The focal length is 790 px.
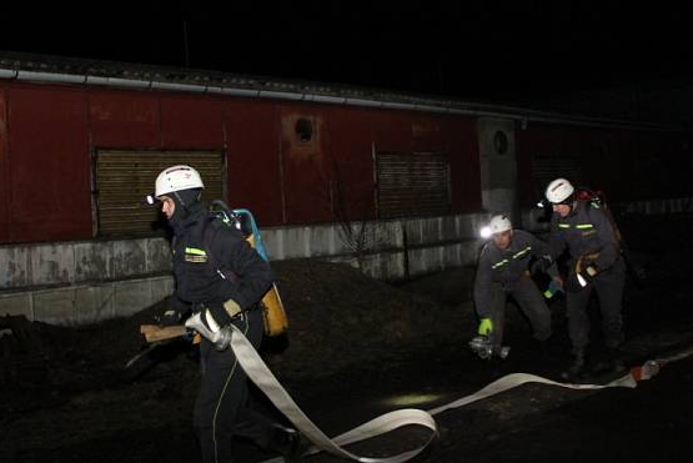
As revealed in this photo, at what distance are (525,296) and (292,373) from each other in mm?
2794

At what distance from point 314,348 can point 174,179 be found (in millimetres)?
5553

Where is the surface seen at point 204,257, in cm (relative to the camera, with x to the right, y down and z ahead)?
(-87, 16, 485)

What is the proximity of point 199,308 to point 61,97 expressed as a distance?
787 cm

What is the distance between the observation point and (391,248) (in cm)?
1646

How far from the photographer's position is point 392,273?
53.6 ft

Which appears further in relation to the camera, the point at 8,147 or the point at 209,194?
the point at 209,194

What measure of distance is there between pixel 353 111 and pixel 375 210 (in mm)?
2061

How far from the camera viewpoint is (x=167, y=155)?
42.1 ft

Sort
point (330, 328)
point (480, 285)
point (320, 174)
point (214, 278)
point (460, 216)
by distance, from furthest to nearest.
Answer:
point (460, 216)
point (320, 174)
point (330, 328)
point (480, 285)
point (214, 278)

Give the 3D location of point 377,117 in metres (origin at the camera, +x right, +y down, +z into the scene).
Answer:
(0.66, -2.39, 16.56)

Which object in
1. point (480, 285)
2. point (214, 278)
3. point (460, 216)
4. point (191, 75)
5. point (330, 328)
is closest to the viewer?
point (214, 278)

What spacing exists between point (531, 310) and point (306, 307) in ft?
11.6

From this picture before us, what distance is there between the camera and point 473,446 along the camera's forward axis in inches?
234

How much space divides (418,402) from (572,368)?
1740 millimetres

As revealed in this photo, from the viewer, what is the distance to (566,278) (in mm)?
8507

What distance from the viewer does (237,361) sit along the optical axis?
4.84 meters

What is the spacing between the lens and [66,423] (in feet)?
24.1

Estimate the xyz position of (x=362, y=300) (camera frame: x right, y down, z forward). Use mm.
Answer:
(247, 1036, 11961)

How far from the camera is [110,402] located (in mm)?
8115

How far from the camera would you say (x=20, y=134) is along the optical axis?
11.1 metres

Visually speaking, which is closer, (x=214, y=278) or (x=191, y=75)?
(x=214, y=278)

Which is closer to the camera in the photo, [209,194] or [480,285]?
[480,285]
